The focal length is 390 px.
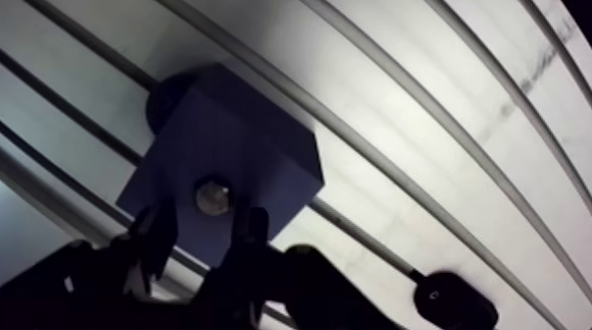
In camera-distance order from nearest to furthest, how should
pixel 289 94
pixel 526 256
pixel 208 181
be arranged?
1. pixel 208 181
2. pixel 289 94
3. pixel 526 256

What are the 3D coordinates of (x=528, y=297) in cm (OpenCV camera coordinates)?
(23.0, 12.9, 32.0)

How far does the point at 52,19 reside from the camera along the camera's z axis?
0.207 m

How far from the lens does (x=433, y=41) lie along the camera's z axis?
0.220 metres

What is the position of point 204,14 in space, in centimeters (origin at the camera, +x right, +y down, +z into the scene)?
(-5.2, -8.8, 21.1)

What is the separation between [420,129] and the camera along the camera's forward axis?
243 mm

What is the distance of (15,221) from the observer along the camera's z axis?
253mm

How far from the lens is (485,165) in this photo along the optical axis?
261 mm

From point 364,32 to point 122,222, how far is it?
21.4 cm

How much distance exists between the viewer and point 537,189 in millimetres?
263

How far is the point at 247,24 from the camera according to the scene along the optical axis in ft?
0.704

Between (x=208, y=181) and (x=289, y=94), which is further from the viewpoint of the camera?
(x=289, y=94)

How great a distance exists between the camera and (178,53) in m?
0.220

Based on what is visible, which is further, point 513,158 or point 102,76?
point 513,158

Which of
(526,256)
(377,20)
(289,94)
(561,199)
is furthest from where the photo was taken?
(526,256)

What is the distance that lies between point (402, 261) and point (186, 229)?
0.179 meters

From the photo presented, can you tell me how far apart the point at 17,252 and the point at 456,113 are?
35.8 cm

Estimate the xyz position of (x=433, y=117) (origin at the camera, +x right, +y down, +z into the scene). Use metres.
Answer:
(0.088, -0.031, 0.240)

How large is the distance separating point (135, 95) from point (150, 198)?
85 mm

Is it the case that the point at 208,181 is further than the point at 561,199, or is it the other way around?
the point at 561,199

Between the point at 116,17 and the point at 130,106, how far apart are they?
0.190 ft

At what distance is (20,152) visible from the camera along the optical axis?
242 mm

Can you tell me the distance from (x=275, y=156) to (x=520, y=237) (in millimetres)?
231
